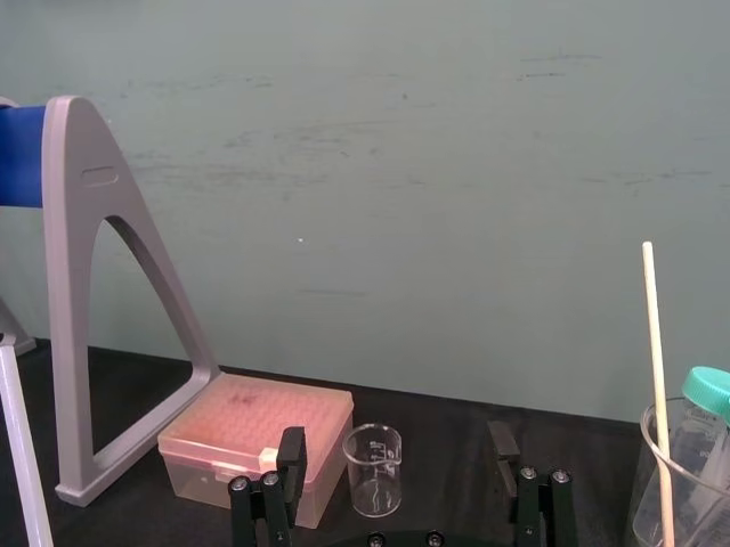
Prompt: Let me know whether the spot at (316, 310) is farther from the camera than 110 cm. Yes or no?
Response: No.

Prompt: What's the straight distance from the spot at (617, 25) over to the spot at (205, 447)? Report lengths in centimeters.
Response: 59.4

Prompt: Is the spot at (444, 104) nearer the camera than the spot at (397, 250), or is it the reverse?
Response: spot at (444, 104)

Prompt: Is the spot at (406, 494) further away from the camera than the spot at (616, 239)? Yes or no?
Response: No.

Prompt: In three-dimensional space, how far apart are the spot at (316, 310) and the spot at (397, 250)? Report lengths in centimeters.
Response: 18.1

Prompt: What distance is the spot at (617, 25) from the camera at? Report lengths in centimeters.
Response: 50.2

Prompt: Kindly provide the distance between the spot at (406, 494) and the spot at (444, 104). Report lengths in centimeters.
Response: 46.9

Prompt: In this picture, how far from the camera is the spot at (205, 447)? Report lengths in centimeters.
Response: 29.7

